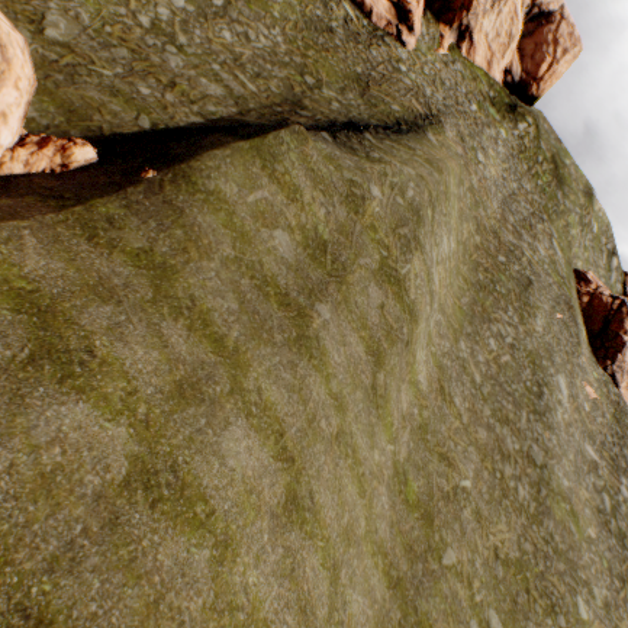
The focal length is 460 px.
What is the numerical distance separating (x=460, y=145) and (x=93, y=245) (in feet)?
117

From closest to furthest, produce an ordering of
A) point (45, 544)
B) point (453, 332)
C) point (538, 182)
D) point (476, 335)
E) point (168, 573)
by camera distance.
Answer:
point (45, 544) < point (168, 573) < point (453, 332) < point (476, 335) < point (538, 182)

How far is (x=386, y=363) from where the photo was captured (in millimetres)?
17928

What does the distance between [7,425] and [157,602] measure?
13.8 feet

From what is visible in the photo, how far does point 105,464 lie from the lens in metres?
8.96

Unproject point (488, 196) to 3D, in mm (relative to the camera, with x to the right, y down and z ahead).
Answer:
(14974, -9826, 40502)

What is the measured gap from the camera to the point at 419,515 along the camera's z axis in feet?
57.4

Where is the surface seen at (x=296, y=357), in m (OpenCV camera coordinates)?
(-0.50, 1.38, 14.00)

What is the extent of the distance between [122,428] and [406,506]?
1203 centimetres

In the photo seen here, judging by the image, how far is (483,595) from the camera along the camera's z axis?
17.8 meters

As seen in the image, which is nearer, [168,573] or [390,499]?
[168,573]

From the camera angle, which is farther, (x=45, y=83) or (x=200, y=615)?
(x=45, y=83)

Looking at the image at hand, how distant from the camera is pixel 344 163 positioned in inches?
817

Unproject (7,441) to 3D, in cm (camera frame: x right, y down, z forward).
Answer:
(-541, 230, 824)

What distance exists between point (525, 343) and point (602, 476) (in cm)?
1060

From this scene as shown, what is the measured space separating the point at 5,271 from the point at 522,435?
2525 cm

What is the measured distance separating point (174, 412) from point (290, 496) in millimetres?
3862

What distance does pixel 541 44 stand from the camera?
56.2 metres

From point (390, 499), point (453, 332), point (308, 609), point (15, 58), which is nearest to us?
point (308, 609)

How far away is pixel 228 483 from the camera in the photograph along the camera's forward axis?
1041 cm

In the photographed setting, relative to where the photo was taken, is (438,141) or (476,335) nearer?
(476,335)

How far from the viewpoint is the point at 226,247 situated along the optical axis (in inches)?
572

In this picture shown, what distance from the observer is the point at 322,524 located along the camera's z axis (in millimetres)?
12393
